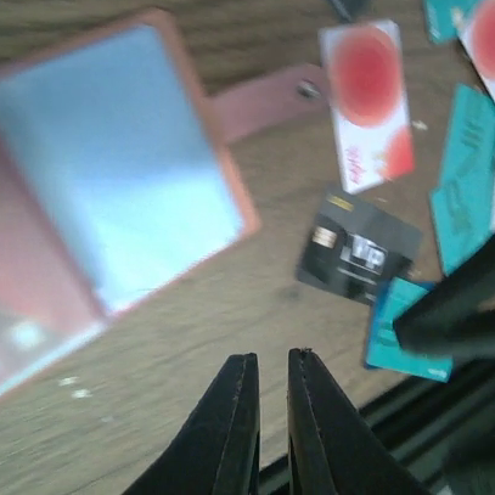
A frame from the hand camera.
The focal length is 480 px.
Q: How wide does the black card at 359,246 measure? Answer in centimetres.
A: Somewhere near 5.3 cm.
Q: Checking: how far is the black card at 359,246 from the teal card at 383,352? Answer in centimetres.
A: Estimated: 7.1 cm.
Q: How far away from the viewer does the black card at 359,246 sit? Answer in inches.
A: About 10.6 in.
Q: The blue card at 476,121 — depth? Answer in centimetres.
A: Estimated at 31.2 cm.
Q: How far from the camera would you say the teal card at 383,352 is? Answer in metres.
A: Close to 0.287 m.
